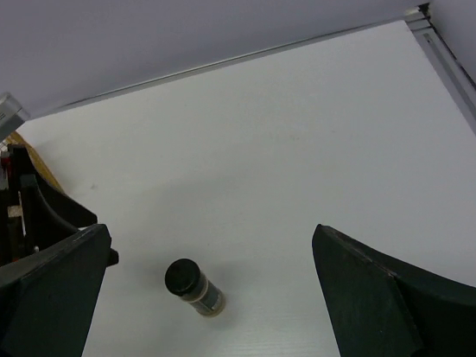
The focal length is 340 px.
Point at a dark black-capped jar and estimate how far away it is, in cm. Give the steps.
Pixel: (187, 283)
Opposite edges: (183, 300), (206, 277)
Size in pixels = √((206 - 183)² + (300 - 277)²) = 33 px
Physical size ≈ 3.5 cm
Depth = focal length × physical size / size in pixels = 340 × 3.5 / 33 = 36.1 cm
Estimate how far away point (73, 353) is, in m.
0.113
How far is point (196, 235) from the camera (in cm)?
50.9
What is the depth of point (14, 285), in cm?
8.1
